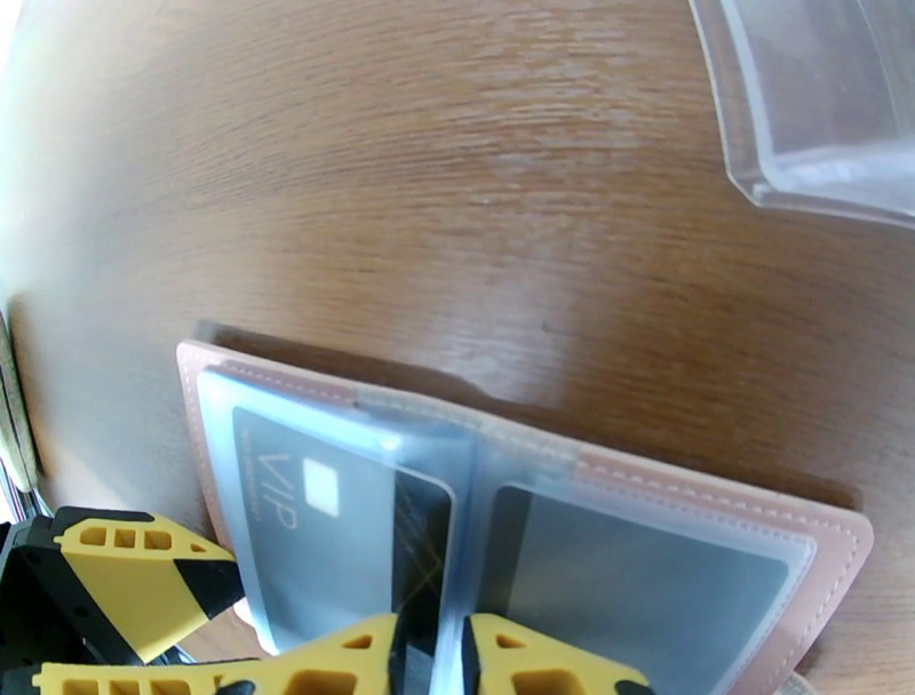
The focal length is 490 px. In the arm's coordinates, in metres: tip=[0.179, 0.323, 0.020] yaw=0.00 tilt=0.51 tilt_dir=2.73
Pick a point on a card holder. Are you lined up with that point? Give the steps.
Card holder: at (700, 580)
Spot straight below the gripper: (459, 619)
Error right in the image ≈ 0.044 m
Error up in the image ≈ 0.023 m
Image right, in the arm's axes = (cos(yaw), sin(yaw)) = (cos(0.00), sin(0.00)) = (1.000, 0.000)
Image up, in the arm's axes = (-sin(yaw), cos(yaw)) = (0.000, 1.000)
Move = error right × image right + error up × image up = 0.044 × (1.000, 0.000) + 0.023 × (0.000, 1.000) = (0.044, 0.023) m
Target = tip + move = (0.179, 0.323) + (0.044, 0.023) = (0.223, 0.346) m
Distance to move = √(0.044² + 0.023²) = 0.050 m
Lined up (within 0.02 m)? 0.050 ≥ 0.02, so no
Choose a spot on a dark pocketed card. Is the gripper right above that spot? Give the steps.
Dark pocketed card: at (348, 529)
Spot straight below the gripper: (459, 619)
Error right in the image ≈ -0.019 m
Error up in the image ≈ 0.021 m
Image right, in the arm's axes = (cos(yaw), sin(yaw)) = (cos(0.00), sin(0.00)) = (1.000, 0.000)
Image up, in the arm's axes = (-sin(yaw), cos(yaw)) = (0.000, 1.000)
Move = error right × image right + error up × image up = -0.019 × (1.000, 0.000) + 0.021 × (0.000, 1.000) = (-0.019, 0.021) m
Target = tip + move = (0.179, 0.323) + (-0.019, 0.021) = (0.160, 0.344) m
Distance to move = √((-0.019)² + 0.021²) = 0.028 m
Lined up (within 0.02 m)? 0.028 ≥ 0.02, so no
